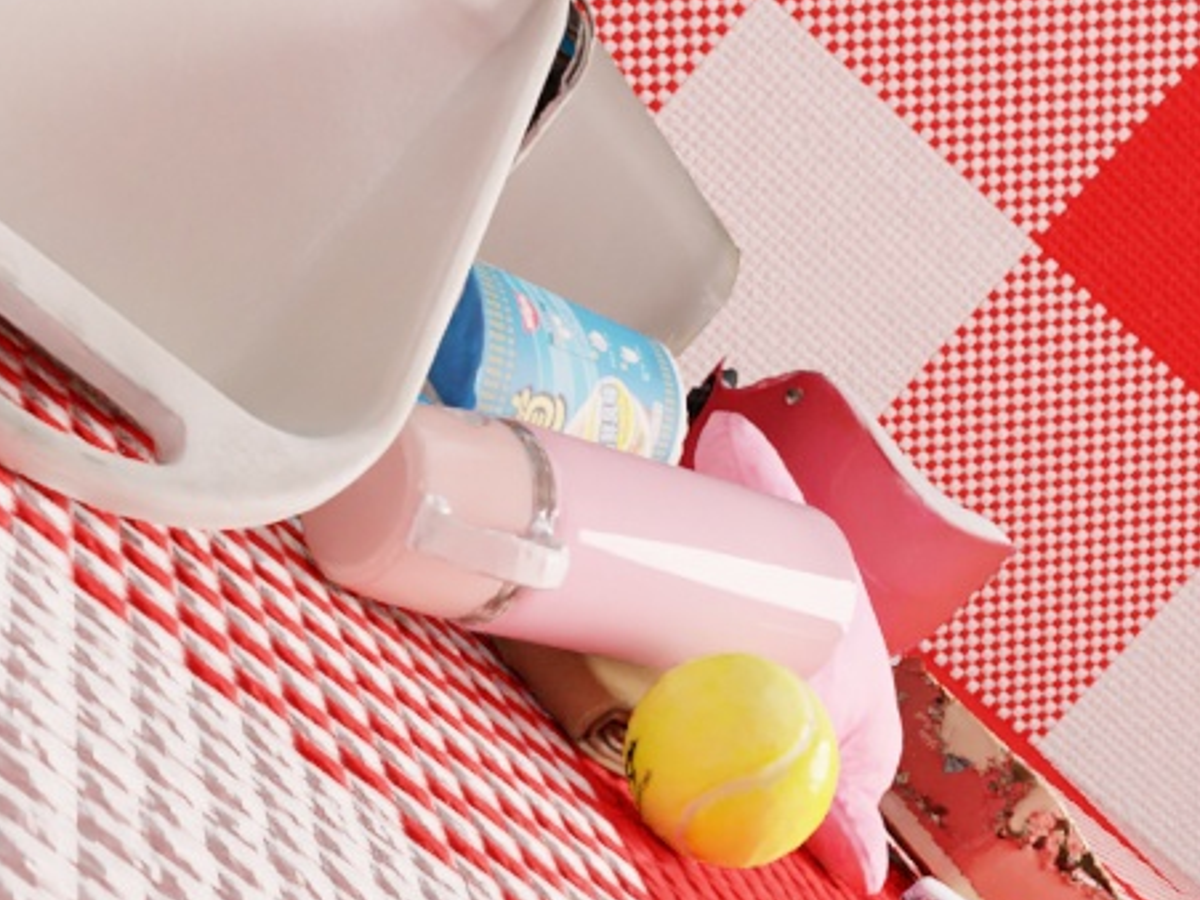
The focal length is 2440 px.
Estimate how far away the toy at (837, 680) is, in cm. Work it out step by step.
Edge pixels: (728, 412), (880, 893)
True span ≈ 20.1 cm
Span in pixels = √((880 − 728)² + (893 − 412)²) = 504 px
Distance from the camera = focal length × true span ÷ span in pixels = 2440 × 20.1 ÷ 504 = 97.3 cm
